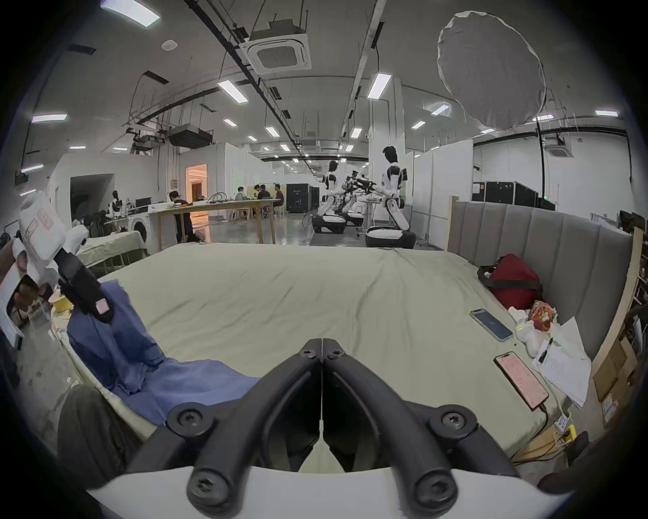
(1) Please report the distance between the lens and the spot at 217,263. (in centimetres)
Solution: 84.6 cm
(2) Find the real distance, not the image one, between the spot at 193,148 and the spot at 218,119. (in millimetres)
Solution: 2125 mm
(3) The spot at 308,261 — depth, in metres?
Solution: 0.906 m
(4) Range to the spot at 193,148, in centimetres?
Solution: 553.7 cm
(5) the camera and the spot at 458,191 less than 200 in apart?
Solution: yep
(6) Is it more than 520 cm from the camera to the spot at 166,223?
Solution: nope
